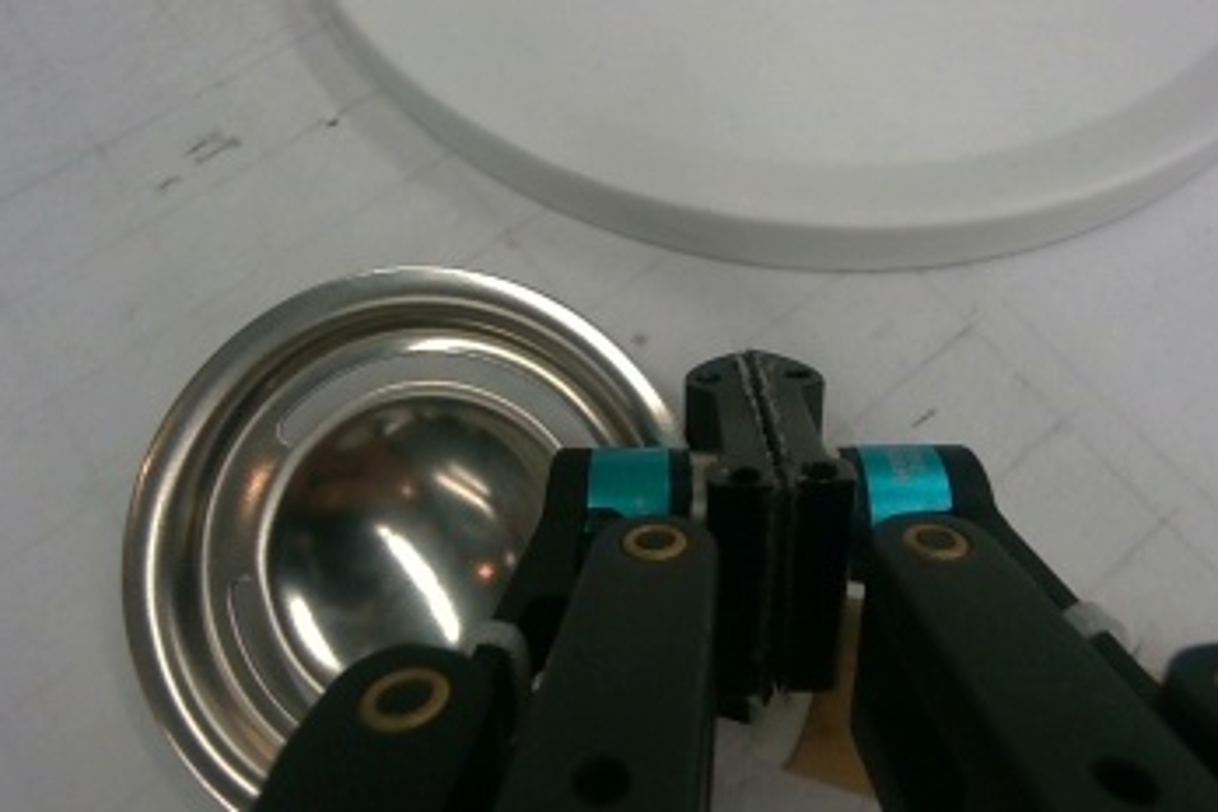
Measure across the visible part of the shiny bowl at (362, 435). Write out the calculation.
Actual span: about 7.3 cm
Edges: (143, 681), (549, 301)
Span in the image = sqrt((549 - 143)^2 + (681 - 301)^2) = 556 px
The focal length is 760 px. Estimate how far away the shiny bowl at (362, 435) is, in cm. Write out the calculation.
Distance from the camera = focal length * actual span / span in the image = 760 * 7.3 / 556 = 10.0 cm
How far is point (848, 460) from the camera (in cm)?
7.7
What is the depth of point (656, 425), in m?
0.096
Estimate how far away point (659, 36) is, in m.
0.124
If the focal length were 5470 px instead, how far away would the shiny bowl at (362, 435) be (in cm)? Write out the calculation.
Distance from the camera = focal length * actual span / span in the image = 5470 * 7.3 / 556 = 71.8 cm
